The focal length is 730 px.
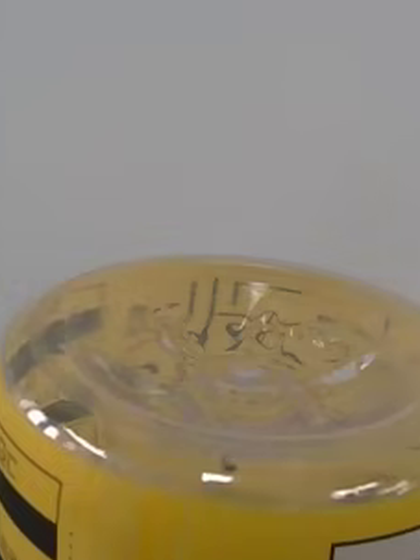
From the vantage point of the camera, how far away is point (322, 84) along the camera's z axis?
27.5cm

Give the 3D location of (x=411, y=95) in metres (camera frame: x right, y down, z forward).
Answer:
(0.073, -0.068, 0.266)

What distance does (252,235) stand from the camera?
0.292 meters

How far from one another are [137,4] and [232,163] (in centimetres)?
7.3

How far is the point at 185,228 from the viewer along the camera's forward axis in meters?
0.298

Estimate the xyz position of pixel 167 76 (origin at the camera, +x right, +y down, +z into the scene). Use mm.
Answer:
(-17, -81, 290)

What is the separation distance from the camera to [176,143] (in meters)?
0.293

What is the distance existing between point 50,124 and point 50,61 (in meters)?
0.026

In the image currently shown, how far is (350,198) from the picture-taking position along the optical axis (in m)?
0.278

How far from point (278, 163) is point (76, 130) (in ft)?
0.284

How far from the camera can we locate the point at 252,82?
282 mm

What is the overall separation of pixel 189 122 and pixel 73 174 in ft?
0.184

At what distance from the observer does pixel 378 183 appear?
0.273 metres

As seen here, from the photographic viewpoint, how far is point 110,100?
298mm

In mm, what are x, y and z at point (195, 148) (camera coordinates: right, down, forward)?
(-6, -52, 291)

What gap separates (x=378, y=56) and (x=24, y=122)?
14.7 centimetres

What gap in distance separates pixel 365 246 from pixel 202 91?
88 mm

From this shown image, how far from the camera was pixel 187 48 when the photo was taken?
0.286 metres
